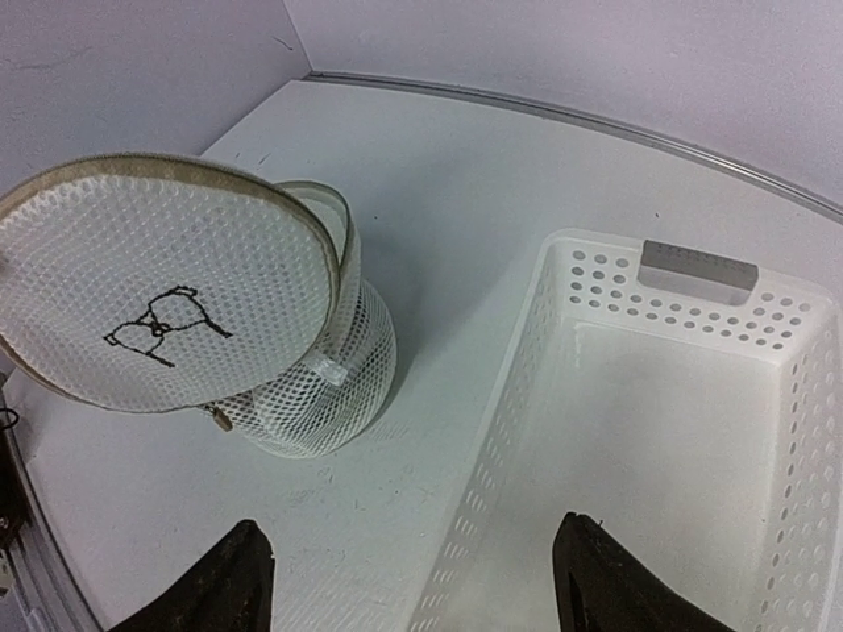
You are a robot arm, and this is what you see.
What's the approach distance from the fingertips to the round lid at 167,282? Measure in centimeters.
7.7 cm
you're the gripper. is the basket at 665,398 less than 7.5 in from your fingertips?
nope
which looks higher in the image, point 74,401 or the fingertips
point 74,401
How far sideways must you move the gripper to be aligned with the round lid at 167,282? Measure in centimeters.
8.9 cm left
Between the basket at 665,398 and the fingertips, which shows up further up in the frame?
the basket at 665,398
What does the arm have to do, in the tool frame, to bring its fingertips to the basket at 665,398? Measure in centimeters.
17.7 cm right, 8.6 cm down and 16.5 cm forward
